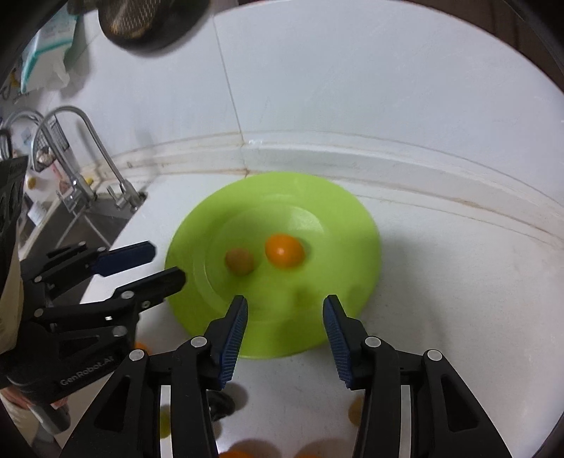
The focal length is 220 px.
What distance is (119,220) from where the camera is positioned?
331mm

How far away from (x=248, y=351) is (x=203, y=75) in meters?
0.323

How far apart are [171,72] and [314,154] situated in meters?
0.248

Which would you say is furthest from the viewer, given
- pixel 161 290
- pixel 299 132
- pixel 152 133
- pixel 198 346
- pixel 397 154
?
pixel 152 133

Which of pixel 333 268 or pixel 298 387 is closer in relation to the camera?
pixel 298 387

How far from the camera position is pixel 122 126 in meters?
0.306

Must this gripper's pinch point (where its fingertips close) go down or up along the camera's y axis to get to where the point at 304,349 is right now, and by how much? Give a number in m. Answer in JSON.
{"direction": "down", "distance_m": 0.041}

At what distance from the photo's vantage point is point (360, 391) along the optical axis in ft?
0.431

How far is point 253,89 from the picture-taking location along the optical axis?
0.222 metres

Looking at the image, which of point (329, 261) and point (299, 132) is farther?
point (299, 132)

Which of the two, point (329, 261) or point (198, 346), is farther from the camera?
point (329, 261)

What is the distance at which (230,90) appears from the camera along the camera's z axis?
228mm

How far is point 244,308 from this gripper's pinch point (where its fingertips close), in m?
0.032

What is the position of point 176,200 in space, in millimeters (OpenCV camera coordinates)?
(-169, -65, 307)

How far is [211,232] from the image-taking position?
0.240m

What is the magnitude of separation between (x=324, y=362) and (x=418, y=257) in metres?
0.140

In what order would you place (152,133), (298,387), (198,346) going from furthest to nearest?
(152,133) > (298,387) > (198,346)

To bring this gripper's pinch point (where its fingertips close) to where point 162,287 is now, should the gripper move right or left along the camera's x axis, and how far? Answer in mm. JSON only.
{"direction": "left", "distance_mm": 79}

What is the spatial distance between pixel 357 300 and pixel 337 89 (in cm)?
22.1

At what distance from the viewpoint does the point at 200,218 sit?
9.65 inches

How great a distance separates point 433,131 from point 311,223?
19.2cm

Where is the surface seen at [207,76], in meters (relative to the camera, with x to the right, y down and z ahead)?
(-0.102, -0.219, 0.213)

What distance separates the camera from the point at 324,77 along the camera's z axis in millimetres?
189

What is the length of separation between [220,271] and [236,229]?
0.055 m

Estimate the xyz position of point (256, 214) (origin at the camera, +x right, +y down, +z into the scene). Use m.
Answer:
(-0.034, -0.032, 0.251)

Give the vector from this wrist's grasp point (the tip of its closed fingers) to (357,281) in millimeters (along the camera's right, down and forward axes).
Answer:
(60, -3, 43)

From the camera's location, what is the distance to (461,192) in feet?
0.720
